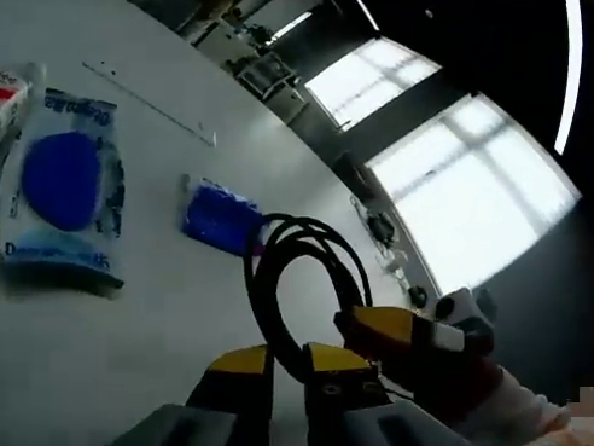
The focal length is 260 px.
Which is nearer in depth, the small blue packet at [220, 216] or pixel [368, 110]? The small blue packet at [220, 216]
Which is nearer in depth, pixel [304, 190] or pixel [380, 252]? Pixel [304, 190]
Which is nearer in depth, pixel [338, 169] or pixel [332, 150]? Pixel [338, 169]
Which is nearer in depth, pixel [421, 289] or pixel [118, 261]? Pixel [118, 261]
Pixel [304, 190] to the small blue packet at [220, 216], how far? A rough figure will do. 0.4 m
